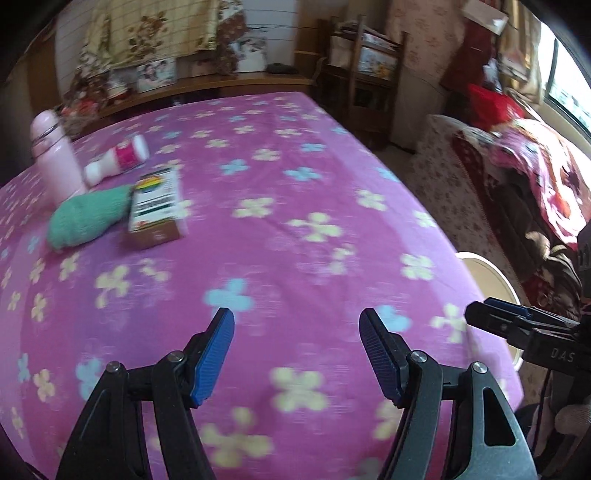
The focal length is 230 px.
distance between the surface at [250, 134] and the white-and-pink bottle at [118, 161]:
0.233 m
which nearer the white-and-pink bottle at [118, 161] or the surface at [182, 81]:
the white-and-pink bottle at [118, 161]
depth offset the surface at [410, 291] relative to the surface at [346, 390]:
0.057 m
true distance the surface at [307, 364] to the surface at [410, 291]:
0.120 m
camera range gap the small carton at [155, 207] over the surface at [307, 364]:
0.042 m
